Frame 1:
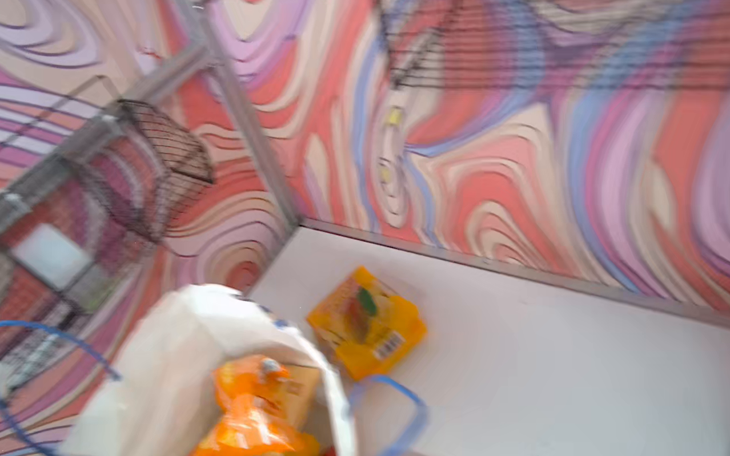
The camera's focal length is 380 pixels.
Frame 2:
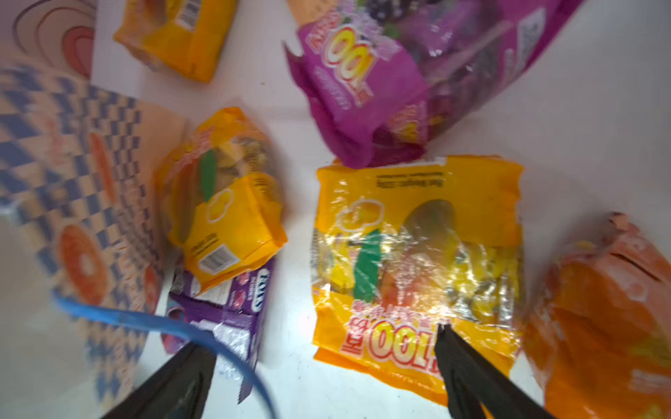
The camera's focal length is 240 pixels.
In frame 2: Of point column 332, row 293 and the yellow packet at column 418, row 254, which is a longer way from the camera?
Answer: Point column 332, row 293 is the more distant one.
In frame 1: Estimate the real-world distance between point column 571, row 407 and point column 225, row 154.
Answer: Close to 68.0cm.
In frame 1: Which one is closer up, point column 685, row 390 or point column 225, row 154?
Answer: Point column 685, row 390 is nearer.
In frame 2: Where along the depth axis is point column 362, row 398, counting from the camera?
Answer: I'd estimate 23.1cm.
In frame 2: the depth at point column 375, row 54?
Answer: It's roughly 15.6cm from the lens.
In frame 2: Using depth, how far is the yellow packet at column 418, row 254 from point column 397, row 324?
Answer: Straight line: 5.5cm.
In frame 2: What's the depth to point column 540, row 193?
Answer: Estimated at 18.2cm.
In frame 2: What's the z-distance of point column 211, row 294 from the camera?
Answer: Looks like 27.8cm.
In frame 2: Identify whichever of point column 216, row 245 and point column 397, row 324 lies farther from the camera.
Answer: Point column 216, row 245 is the more distant one.
